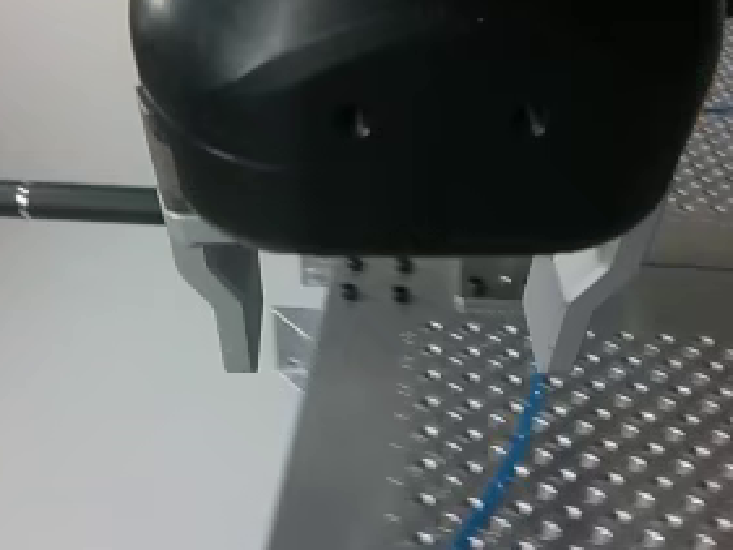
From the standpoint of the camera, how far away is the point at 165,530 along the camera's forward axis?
1.028 m

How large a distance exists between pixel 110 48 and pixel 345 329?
1.468 metres

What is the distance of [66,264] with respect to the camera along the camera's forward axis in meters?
1.597

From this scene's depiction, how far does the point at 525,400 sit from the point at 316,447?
104mm

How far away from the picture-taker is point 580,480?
34.2 centimetres

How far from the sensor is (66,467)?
1121mm

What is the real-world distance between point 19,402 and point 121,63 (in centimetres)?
80.8

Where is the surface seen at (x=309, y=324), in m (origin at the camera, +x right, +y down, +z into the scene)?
(-0.033, 0.029, 0.457)

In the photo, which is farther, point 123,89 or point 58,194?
point 123,89

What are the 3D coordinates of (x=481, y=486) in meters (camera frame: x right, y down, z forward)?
(0.049, 0.091, 0.339)

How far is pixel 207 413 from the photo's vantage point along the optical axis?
1223mm

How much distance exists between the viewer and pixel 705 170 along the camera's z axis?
22.62 inches

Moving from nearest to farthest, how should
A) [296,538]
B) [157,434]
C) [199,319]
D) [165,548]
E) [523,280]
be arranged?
[296,538] → [523,280] → [165,548] → [157,434] → [199,319]

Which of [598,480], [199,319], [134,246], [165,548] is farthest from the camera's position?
[134,246]

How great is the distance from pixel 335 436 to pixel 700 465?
16.1 centimetres

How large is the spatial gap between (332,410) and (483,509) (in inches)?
3.44

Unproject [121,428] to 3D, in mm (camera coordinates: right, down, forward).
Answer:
(-375, 235, 1193)

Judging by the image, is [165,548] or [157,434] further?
[157,434]

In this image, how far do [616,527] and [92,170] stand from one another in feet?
5.770

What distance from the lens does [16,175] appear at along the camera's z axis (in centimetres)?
190.4

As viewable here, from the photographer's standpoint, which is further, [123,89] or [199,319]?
[123,89]

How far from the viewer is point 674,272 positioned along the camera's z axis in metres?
0.471

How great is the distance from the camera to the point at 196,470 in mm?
1117
